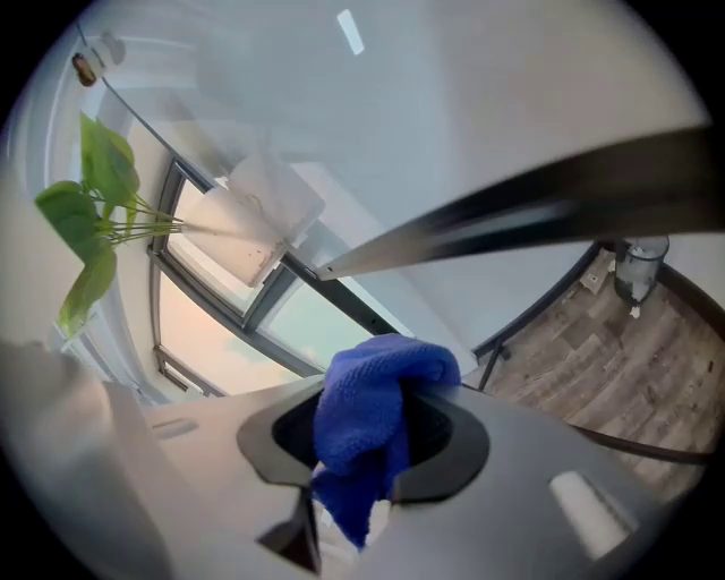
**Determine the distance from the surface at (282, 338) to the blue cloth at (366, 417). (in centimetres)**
116.6

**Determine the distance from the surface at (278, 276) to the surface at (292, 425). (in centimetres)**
88.1

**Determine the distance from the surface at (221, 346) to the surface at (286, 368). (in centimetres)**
50.4

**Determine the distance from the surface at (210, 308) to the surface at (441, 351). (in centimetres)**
130.8

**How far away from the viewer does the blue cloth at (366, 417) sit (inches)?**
3.0

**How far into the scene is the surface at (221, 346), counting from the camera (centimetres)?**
99.7

